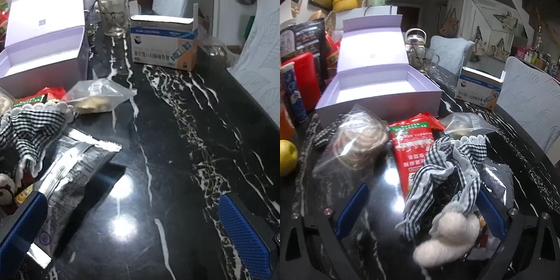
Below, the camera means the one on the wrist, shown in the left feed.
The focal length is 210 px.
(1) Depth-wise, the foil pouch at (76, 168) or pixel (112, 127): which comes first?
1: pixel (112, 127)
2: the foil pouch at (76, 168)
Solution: 2
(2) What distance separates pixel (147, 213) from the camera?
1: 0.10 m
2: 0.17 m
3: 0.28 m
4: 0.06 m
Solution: 2
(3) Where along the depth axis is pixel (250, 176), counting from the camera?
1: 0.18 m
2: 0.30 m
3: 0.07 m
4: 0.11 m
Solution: 1
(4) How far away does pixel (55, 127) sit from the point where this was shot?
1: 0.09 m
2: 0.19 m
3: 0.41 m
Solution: 2
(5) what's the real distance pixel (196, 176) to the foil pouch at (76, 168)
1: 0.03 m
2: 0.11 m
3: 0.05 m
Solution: 2
